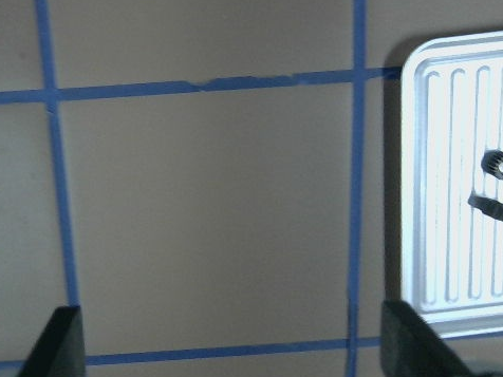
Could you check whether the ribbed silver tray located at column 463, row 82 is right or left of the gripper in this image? Right.
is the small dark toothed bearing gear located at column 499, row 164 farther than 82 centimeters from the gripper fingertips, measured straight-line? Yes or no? No.
